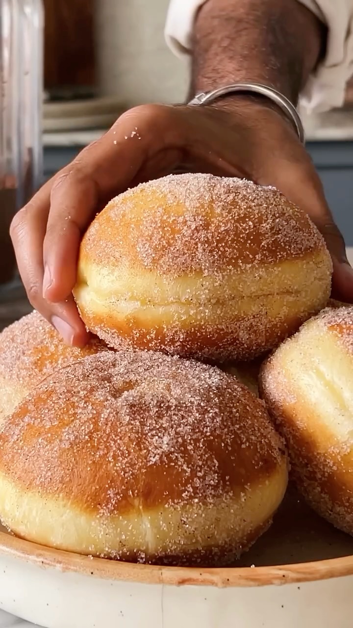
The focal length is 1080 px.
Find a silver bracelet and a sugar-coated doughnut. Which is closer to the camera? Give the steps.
Silver bracelet: pixel (259, 90), depth: about 62.7 cm
Sugar-coated doughnut: pixel (201, 268), depth: about 39.3 cm
Comparison: 39.3 < 62.7
Closer: sugar-coated doughnut
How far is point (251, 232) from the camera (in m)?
0.400
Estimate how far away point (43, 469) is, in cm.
36.1
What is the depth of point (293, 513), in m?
0.400
